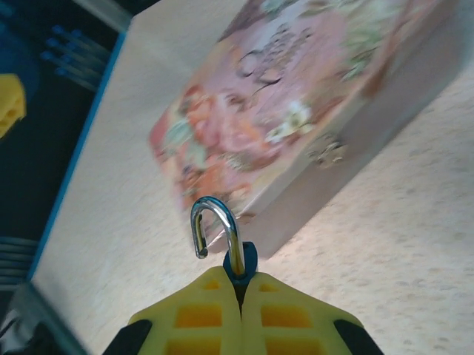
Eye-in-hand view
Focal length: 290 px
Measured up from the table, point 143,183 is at 0.0 inches.
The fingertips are 6.5 inches off the table.
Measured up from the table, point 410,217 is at 0.0 inches.
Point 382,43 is 3.4 inches above the table.
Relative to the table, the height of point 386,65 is 3.2 inches.
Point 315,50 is 3.4 inches above the table.
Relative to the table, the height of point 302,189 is 2.0 inches.
